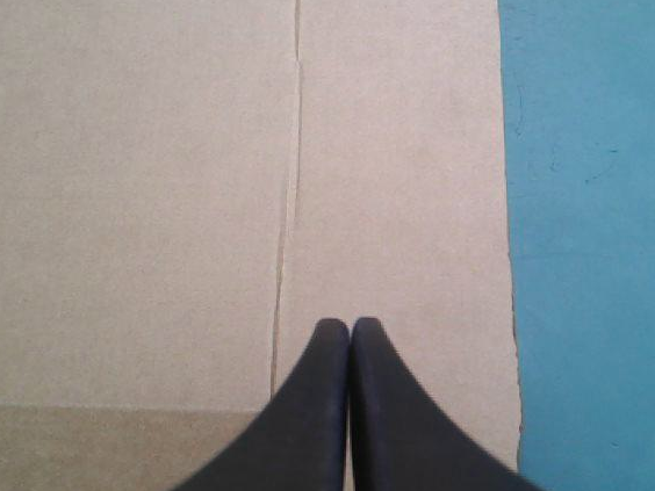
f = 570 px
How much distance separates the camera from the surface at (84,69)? ~28.5 cm
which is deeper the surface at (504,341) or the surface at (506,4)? The surface at (506,4)
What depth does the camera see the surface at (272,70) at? ~28.0 cm
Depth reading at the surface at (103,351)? ~25.0 cm
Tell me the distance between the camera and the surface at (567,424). ~23.1 cm
